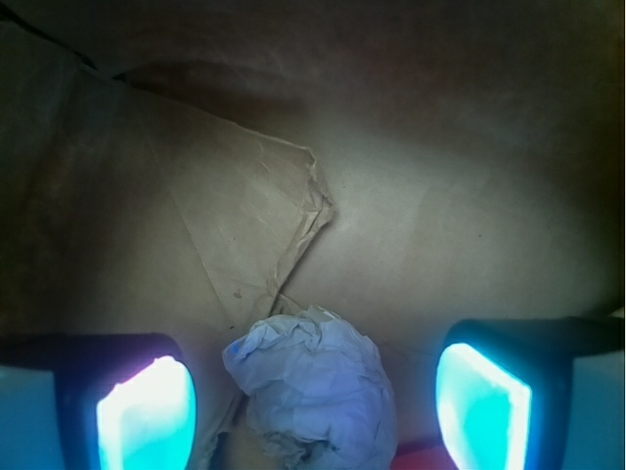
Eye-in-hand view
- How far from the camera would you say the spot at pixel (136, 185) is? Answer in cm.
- Roughly 12.7 cm.
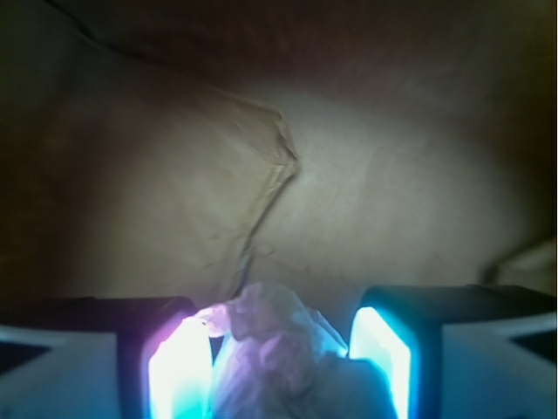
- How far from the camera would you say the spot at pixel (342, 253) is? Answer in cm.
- Roughly 12.3 cm.
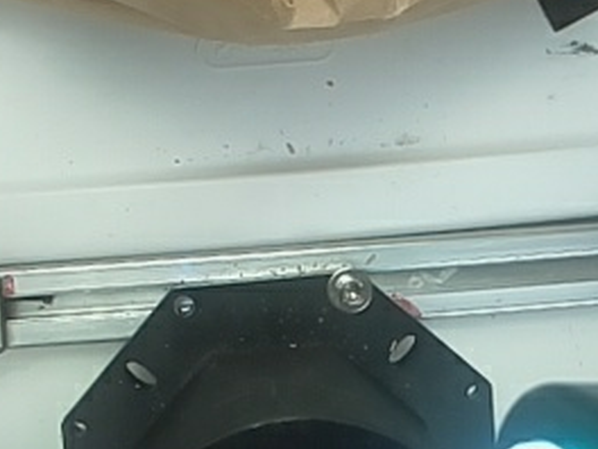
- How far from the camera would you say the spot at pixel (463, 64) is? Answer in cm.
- Roughly 28.6 cm.
